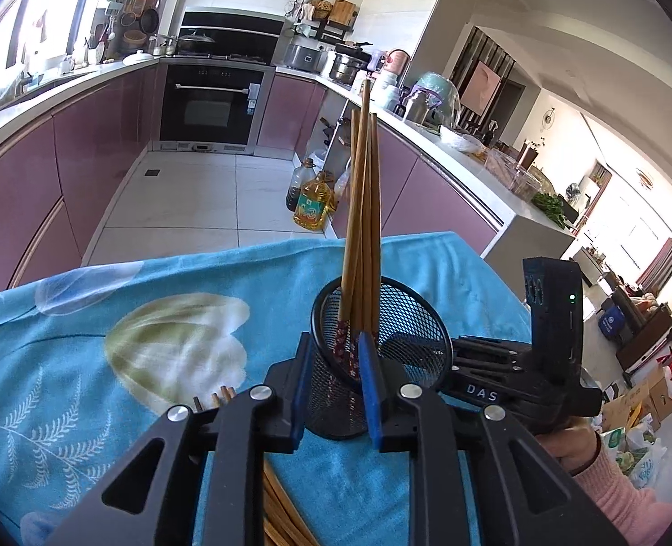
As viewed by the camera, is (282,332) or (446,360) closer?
(446,360)

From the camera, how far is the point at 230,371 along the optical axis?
19.8 centimetres

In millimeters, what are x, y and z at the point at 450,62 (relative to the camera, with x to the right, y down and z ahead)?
(737, -1355, 1282)

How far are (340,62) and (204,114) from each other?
43.22 inches

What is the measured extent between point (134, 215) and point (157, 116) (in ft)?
3.184

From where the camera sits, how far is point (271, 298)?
0.857ft

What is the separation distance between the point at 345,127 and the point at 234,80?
99.2 cm

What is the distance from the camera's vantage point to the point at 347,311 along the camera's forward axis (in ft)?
0.486

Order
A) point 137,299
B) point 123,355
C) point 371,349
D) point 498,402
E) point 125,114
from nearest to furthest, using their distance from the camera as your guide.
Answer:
1. point 371,349
2. point 498,402
3. point 123,355
4. point 137,299
5. point 125,114

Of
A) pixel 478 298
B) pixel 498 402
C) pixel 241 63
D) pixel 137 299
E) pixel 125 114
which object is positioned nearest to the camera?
pixel 498 402

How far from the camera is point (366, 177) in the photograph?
0.486ft

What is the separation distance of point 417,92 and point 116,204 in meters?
1.750

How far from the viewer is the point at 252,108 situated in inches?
71.08

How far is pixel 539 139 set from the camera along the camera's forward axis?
334.7 centimetres

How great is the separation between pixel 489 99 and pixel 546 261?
4086 millimetres

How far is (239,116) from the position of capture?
1829mm

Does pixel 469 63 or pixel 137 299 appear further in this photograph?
pixel 469 63

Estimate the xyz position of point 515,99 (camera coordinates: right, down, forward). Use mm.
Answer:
(2870, -2749, 3058)

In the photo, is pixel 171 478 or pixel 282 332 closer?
pixel 171 478

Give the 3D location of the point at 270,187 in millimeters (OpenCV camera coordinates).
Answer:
(-462, -602, 1850)

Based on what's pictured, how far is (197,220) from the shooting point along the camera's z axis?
1.371 metres

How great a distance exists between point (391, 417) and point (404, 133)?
103.9cm

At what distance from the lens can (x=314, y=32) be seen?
5.897ft
